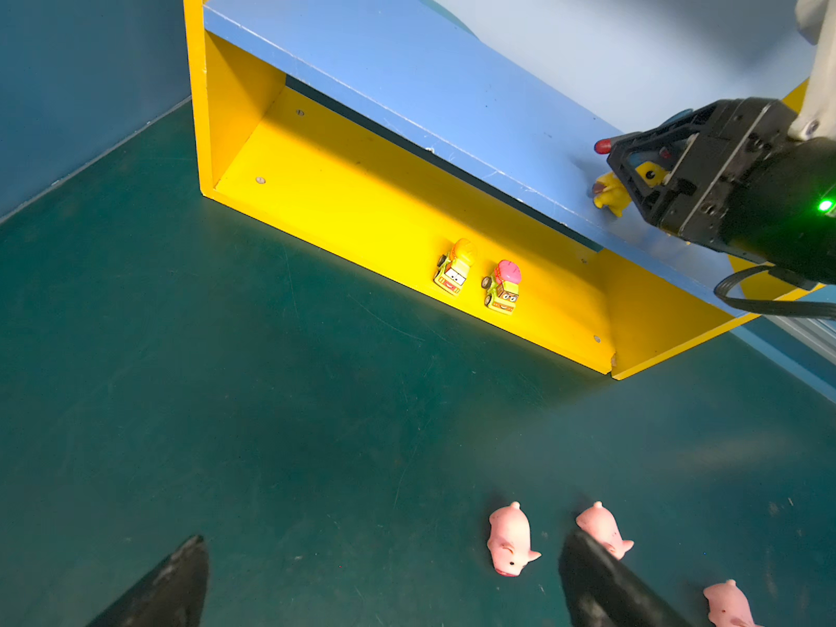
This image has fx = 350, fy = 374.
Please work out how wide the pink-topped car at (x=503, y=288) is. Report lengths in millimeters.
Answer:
Side to side, the width of the pink-topped car at (x=503, y=288) is about 39 mm.
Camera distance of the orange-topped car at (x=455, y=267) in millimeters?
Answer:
From the viewpoint of this photo, the orange-topped car at (x=455, y=267) is 349 mm away.
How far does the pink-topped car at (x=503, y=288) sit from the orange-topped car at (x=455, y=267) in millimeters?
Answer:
Taking depth into account, the orange-topped car at (x=455, y=267) and the pink-topped car at (x=503, y=288) are 57 mm apart.
